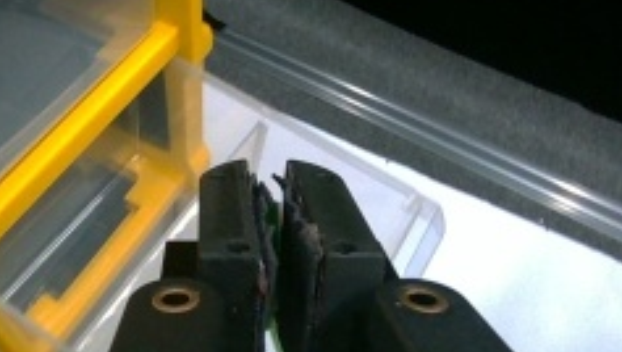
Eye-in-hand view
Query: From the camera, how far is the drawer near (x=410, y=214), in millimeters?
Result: 216
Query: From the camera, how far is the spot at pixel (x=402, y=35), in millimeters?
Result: 1442
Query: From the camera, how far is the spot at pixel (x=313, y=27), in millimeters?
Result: 1430
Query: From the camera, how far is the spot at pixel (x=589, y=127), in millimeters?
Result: 1372
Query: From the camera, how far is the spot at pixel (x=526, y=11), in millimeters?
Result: 1191
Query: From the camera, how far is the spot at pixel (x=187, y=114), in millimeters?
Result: 256
